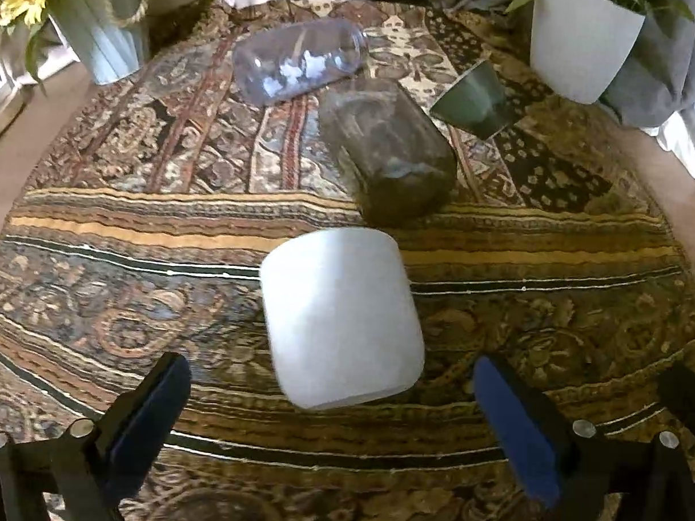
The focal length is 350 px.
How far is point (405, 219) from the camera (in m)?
0.223
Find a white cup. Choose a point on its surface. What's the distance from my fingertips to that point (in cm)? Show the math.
Where the fingertips would meet: pixel (330, 347), depth ≈ 13.1 cm
White cup: pixel (342, 325), depth ≈ 12.8 cm
Forward = object depth - fingertip depth = 12.8 - 13.1 = -0.3 cm
Right of the fingertips ≈ 0.4 cm
Down from the fingertips ≈ -0.9 cm
Distance = √(forward² + right² + down²) = √((-0.3)² + 0.4² + (-0.9)²) = 1.0 cm
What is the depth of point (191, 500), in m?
0.136
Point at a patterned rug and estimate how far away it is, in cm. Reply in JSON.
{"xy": [133, 242], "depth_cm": 22.4}
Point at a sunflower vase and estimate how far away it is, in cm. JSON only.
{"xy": [95, 19], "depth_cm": 28.2}
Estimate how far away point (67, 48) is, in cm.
44.7
